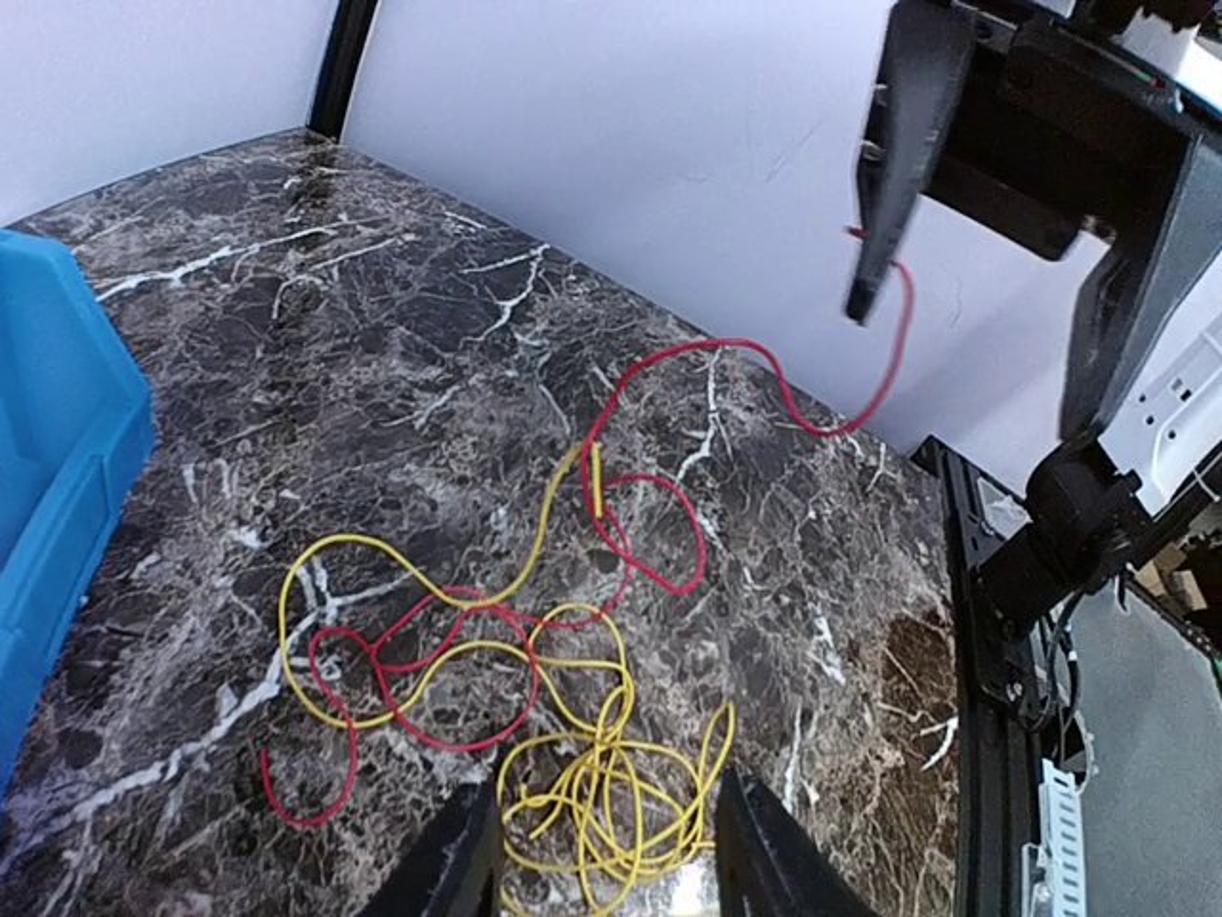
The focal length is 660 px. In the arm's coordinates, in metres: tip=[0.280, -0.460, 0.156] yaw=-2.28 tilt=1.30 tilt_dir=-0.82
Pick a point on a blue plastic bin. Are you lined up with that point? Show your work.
Blue plastic bin: at (90, 396)
Spot straight below the gripper: below the picture
Gap right in the picture ≈ -0.177 m
Gap up in the picture ≈ 0.131 m
Picture right, in the arm's axes = (cos(yaw), sin(yaw)) = (cos(-2.28), sin(-2.28)) = (-0.651, -0.759)
Picture up, in the arm's axes = (-sin(yaw), cos(yaw)) = (0.759, -0.651)
Move = gap right * picture right + gap up * picture up = -0.177 * (-0.651, -0.759) + 0.131 * (0.759, -0.651) = (0.215, 0.049) m
Target = tip + move = (0.280, -0.460) + (0.215, 0.049) = (0.495, -0.411) m
Length of the move = sqrt(0.215^2 + 0.049^2) = 0.221 m
Lined up (within 0.02 m)? 0.221 >= 0.02, so no
